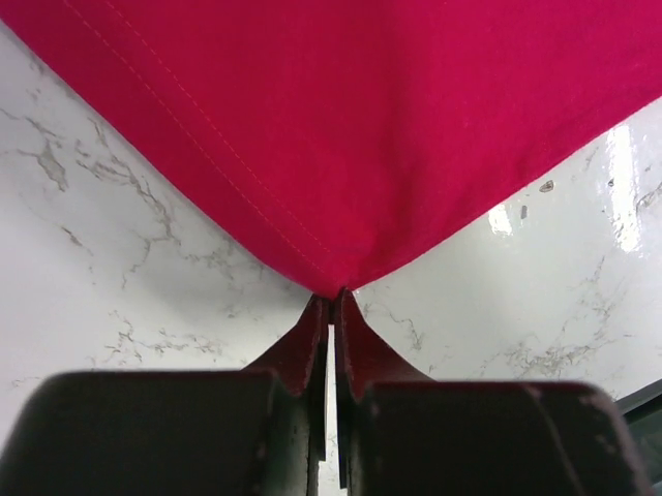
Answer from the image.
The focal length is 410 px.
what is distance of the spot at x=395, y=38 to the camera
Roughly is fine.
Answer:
11 centimeters
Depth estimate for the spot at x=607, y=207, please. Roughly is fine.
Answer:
16 centimeters
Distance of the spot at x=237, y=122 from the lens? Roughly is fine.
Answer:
11 centimeters
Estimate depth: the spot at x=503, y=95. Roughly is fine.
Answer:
12 centimeters
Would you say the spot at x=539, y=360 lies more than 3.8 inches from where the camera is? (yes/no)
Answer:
yes
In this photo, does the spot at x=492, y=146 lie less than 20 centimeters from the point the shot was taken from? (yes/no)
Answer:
yes
